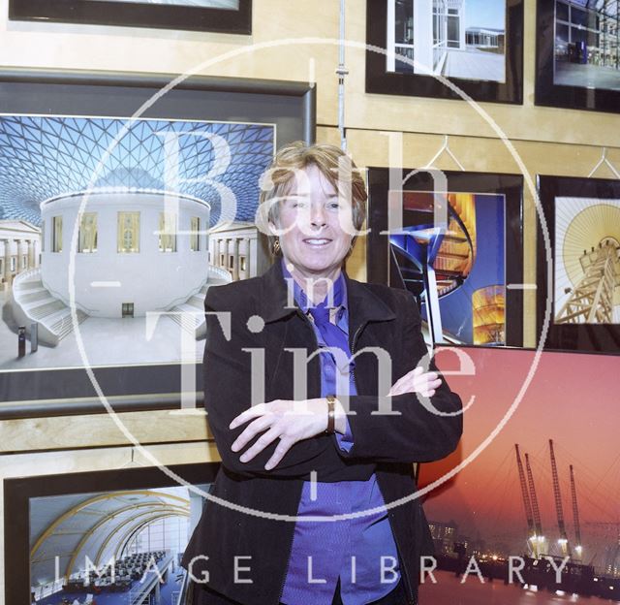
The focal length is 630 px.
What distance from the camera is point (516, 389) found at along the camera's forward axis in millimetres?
1389

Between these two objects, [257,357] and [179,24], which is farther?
[179,24]

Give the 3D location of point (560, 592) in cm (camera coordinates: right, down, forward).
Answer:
(52, 60, 129)

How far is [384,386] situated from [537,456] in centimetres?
36

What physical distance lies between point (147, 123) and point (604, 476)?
50.4 inches

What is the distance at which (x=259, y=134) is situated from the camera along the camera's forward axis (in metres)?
1.56

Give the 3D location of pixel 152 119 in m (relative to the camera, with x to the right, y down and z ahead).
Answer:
(-0.38, -0.44, 1.50)

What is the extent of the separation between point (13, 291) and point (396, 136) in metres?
1.04

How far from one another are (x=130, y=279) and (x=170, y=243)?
0.43 ft

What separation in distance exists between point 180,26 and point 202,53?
8 cm

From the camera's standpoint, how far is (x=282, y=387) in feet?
4.14

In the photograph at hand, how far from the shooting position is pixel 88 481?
4.96 feet

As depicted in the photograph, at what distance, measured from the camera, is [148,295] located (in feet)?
4.99

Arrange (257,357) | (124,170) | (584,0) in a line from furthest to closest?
1. (584,0)
2. (124,170)
3. (257,357)

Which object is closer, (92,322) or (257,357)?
(257,357)

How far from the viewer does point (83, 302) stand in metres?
1.48

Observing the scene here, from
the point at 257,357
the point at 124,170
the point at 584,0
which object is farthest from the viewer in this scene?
the point at 584,0

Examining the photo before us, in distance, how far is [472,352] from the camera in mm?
1456

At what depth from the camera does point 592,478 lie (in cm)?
129

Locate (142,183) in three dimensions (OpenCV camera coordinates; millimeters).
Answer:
(-399, -283, 1497)

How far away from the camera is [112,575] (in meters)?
1.55

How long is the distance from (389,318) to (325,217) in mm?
257
